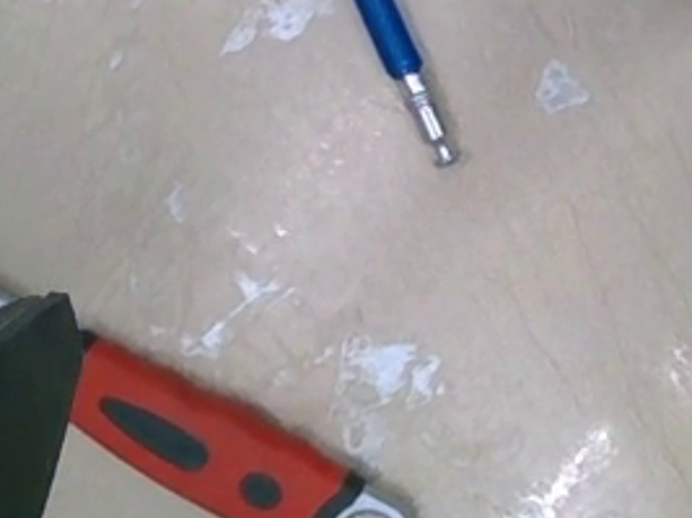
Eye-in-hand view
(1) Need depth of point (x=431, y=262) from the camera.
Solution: 37.4cm.
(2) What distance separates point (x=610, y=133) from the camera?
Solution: 35.5cm.
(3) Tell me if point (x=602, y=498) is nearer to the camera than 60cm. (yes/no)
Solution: Yes.
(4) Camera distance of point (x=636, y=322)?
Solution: 36.7cm.
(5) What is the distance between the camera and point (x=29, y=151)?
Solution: 38.7cm.
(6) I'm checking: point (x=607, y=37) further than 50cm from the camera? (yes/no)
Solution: No.
